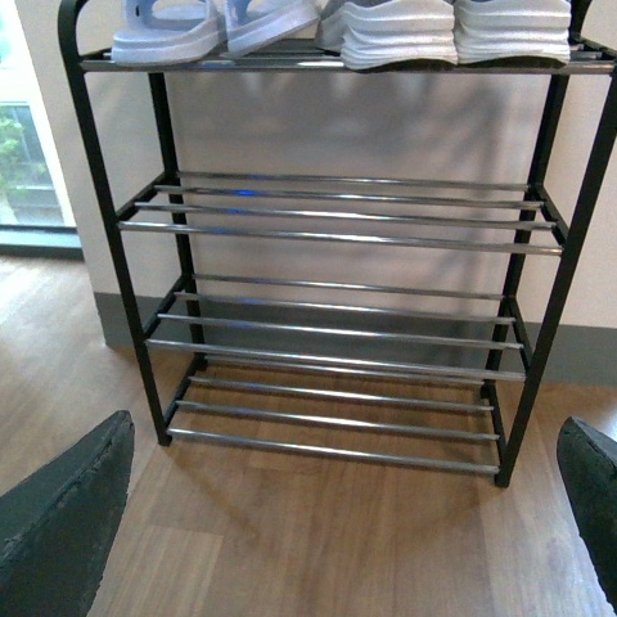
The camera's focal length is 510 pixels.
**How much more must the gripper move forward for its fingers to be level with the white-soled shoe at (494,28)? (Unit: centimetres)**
It's 38.3 cm.

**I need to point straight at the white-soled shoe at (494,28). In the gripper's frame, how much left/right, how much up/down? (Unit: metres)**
Go 0.139 m to the right and 0.064 m up.

